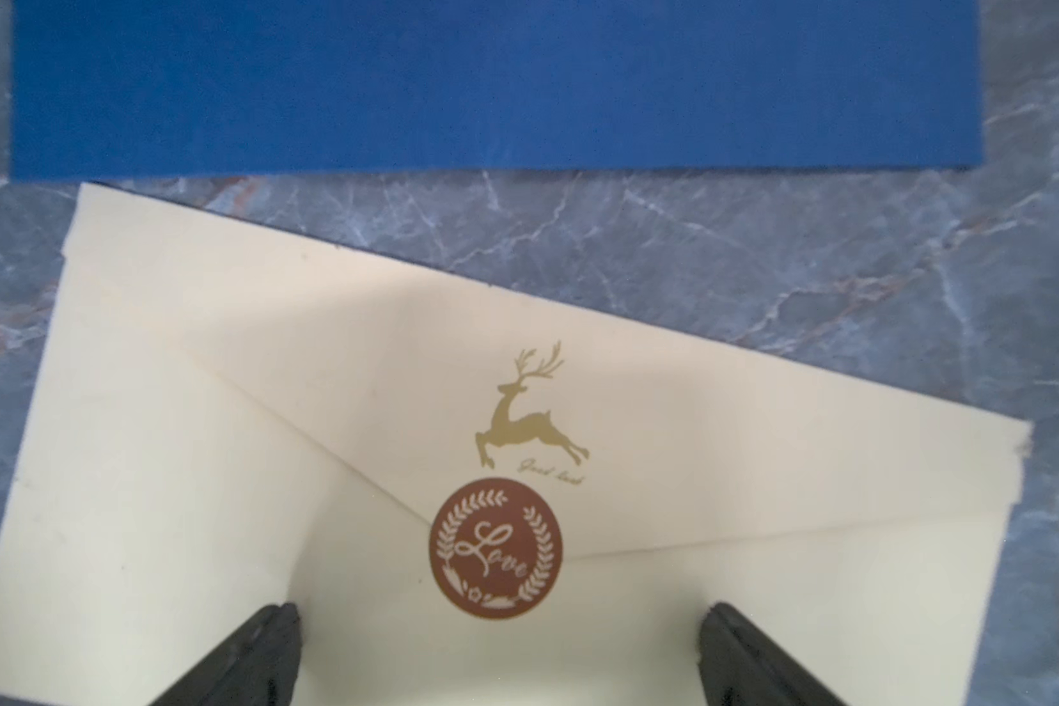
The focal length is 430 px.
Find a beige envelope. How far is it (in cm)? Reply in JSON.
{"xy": [360, 464], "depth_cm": 9.8}
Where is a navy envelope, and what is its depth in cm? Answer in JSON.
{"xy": [495, 86], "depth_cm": 9.7}
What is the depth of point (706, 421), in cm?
9.8
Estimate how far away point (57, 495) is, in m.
0.099
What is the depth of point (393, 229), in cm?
9.8
